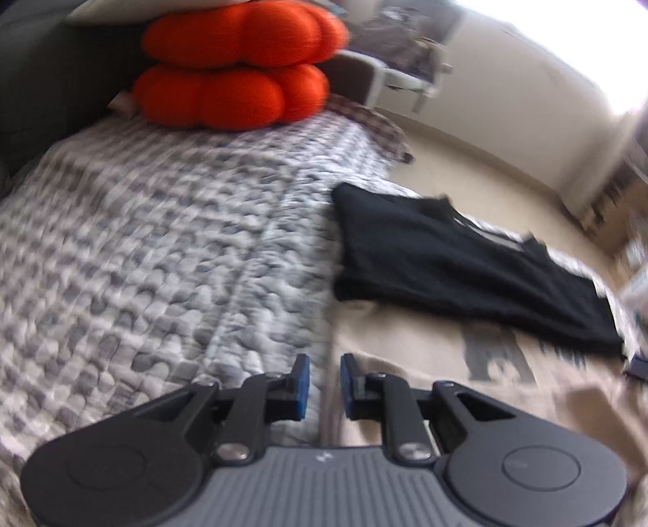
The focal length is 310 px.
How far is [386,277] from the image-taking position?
0.732ft

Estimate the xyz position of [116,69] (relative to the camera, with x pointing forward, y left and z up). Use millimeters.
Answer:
(418, 401, 391)

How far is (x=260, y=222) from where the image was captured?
30.1 centimetres

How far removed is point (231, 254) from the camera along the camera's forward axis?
263 mm

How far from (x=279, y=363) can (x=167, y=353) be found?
0.257 ft

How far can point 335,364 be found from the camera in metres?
0.181

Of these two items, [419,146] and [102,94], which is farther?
[419,146]

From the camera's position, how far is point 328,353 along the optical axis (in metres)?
0.194

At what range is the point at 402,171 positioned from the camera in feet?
4.820

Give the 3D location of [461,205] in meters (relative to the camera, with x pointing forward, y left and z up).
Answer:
(1.377, -0.657, 0.286)

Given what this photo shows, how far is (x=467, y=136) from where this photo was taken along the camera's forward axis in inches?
78.29

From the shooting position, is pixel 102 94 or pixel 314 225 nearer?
pixel 314 225

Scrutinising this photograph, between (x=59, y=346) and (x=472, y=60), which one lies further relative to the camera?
(x=472, y=60)

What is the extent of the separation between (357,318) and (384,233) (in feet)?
0.285

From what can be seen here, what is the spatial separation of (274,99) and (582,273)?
21.58 inches

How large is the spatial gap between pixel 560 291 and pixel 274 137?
1.510 ft

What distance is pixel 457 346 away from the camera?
8.70 inches

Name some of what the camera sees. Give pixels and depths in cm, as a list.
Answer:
- bed (139, 260): 24.1 cm
